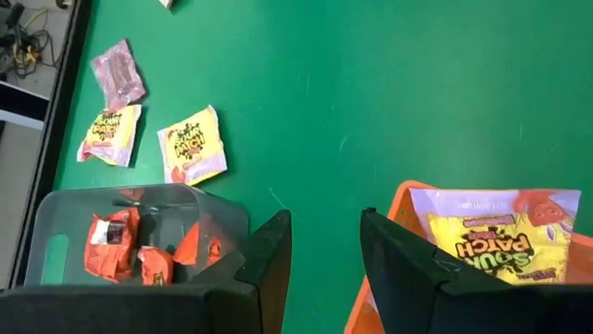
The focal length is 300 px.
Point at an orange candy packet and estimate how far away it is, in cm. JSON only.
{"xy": [114, 228], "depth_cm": 31.8}
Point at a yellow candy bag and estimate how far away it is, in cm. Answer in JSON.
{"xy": [195, 160], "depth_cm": 32.1}
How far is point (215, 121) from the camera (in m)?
0.325
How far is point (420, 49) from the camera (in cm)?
26.3
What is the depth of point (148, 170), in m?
0.356
